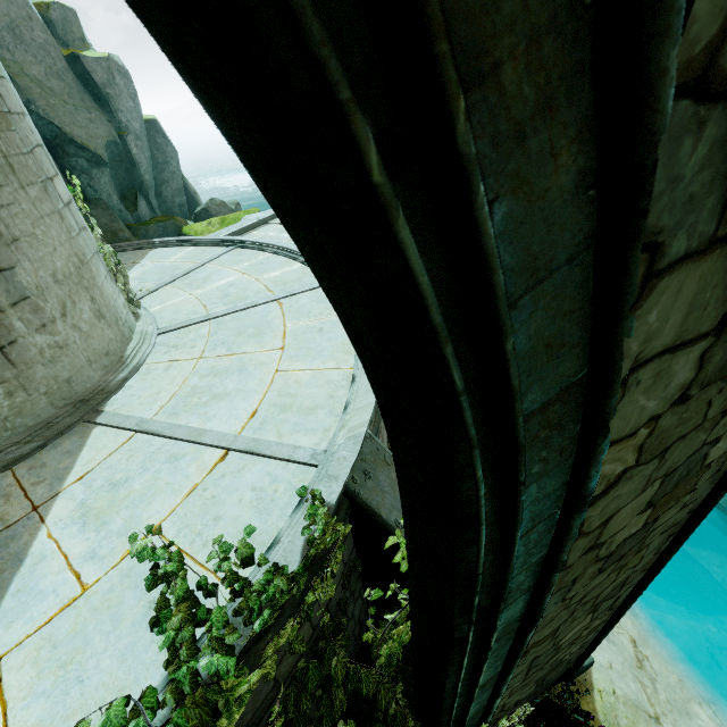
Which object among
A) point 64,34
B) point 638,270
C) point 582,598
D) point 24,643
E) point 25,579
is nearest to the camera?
point 638,270

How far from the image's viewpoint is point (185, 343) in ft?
22.0

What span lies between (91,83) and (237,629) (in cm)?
1639

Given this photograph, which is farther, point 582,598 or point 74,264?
point 74,264

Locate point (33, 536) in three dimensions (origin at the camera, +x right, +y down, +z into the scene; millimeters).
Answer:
(-3440, 1806, 3789)

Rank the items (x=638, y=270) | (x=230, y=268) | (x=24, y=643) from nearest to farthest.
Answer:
(x=638, y=270), (x=24, y=643), (x=230, y=268)

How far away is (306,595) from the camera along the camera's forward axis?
3219mm

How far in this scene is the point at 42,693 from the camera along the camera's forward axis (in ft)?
8.93

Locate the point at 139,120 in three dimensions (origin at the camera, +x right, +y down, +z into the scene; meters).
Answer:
(-8.45, -9.13, 13.69)

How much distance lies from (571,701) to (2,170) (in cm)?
968

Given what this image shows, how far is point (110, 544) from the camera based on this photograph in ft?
11.9

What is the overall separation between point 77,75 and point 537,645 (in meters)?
17.7

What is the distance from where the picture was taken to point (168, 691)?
2387mm

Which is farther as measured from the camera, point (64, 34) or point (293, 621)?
point (64, 34)

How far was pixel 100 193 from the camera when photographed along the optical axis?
12141 millimetres

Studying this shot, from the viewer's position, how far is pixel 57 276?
16.7ft

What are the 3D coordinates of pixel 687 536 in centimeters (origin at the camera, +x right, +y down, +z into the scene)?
(251, 134, 281)

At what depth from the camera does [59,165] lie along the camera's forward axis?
36.7 ft

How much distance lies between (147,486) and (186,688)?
233 cm

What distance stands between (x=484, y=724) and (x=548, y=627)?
2.28 metres

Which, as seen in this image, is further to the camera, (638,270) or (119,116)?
(119,116)

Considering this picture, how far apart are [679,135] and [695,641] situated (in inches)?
395

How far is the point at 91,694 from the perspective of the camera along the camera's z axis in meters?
2.69
